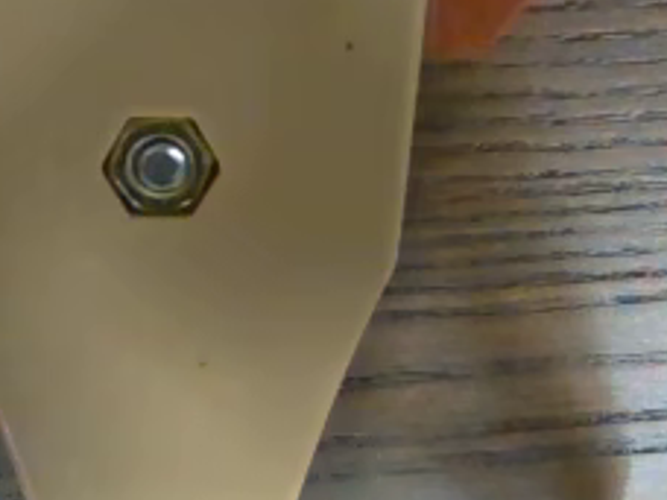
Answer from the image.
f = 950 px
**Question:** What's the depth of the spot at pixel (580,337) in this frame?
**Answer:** approximately 3.7 in

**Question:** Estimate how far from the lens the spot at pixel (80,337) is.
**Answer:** approximately 2.6 in

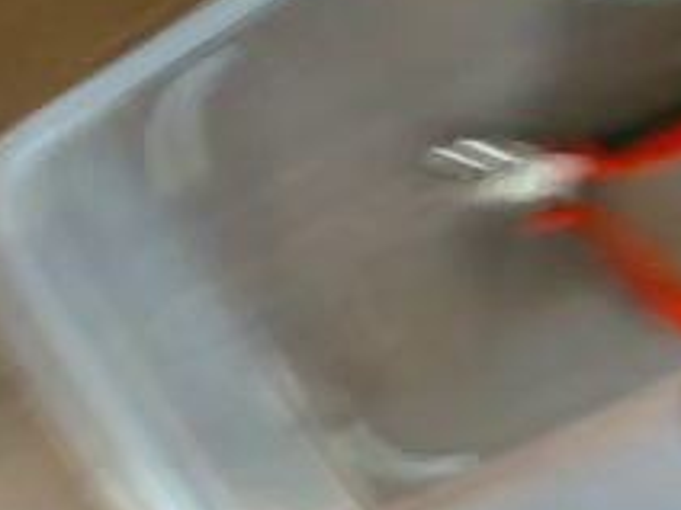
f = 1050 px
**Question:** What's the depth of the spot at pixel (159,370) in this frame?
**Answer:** approximately 12.1 in

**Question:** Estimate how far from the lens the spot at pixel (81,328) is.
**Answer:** approximately 11.9 in

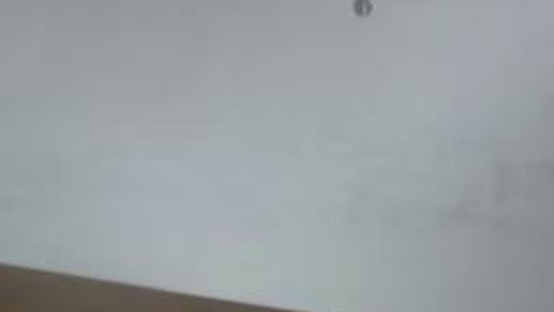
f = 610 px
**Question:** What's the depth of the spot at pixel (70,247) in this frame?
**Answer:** approximately 27.4 in

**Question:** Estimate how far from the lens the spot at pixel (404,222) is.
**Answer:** approximately 24.9 in

